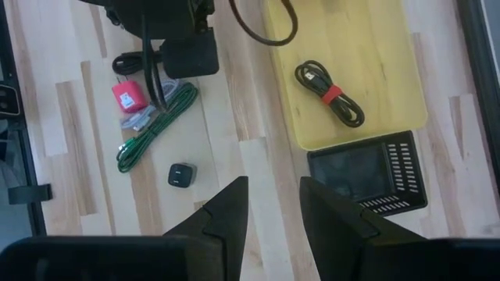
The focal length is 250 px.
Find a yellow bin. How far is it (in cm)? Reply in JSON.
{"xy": [353, 35], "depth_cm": 41.2}
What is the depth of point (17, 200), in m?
0.379
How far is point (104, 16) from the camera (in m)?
0.400
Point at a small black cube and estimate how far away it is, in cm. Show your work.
Pixel: (183, 171)
Edge pixels: (169, 172), (194, 177)
Apparent size = √((194 − 169)² + (177 − 172)²) = 25 px
Real size ≈ 3.6 cm
Depth = focal length × real size / apparent size = 250 × 3.6 / 25 = 36.0 cm
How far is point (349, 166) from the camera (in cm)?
40.4
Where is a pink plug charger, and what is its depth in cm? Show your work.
Pixel: (129, 96)
Edge pixels: (123, 82), (136, 111)
Apparent size = √((136 − 123)² + (111 − 82)²) = 32 px
Real size ≈ 4.5 cm
Depth = focal length × real size / apparent size = 250 × 4.5 / 32 = 35.2 cm
